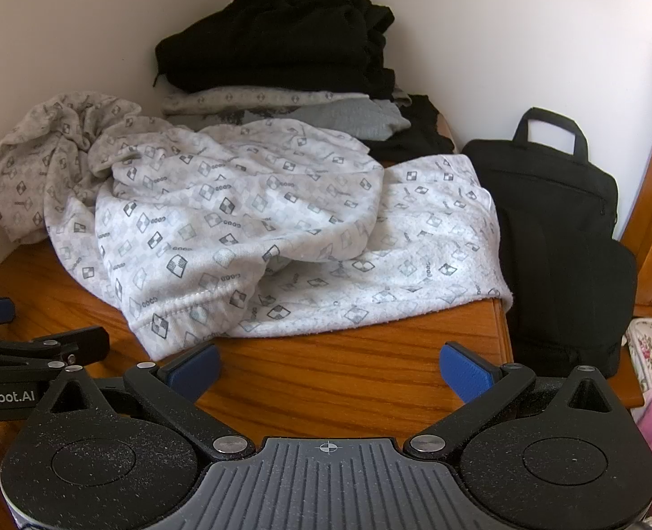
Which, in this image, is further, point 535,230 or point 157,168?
point 535,230

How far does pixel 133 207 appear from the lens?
161mm

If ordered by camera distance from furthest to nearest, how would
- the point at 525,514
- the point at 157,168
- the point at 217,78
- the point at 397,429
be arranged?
the point at 217,78 → the point at 157,168 → the point at 397,429 → the point at 525,514

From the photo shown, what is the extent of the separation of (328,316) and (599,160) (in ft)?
1.668

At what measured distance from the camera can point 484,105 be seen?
43.7 cm

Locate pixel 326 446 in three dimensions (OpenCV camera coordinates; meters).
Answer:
(0.000, 0.035, 0.058)

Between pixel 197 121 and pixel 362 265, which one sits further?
pixel 197 121

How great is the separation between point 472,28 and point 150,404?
0.559 m

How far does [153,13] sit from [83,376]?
18.05 inches

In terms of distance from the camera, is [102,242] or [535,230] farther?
[535,230]

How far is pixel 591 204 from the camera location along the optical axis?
35.3cm

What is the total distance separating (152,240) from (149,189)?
70 millimetres

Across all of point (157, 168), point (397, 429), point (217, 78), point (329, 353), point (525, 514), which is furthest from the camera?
point (217, 78)

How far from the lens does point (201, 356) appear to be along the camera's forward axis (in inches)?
4.01

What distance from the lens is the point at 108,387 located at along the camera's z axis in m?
0.072

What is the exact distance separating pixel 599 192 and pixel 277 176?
1.455 feet

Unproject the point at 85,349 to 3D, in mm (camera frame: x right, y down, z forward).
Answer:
(-107, 37, 117)

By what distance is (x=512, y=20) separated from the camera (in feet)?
1.084

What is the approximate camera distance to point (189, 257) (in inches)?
5.54

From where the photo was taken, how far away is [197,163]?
0.211 meters

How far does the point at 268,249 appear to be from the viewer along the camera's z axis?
0.482 feet

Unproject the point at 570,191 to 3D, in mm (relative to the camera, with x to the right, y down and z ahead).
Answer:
(341, -104, 367)

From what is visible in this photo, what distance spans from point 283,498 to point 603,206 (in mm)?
514
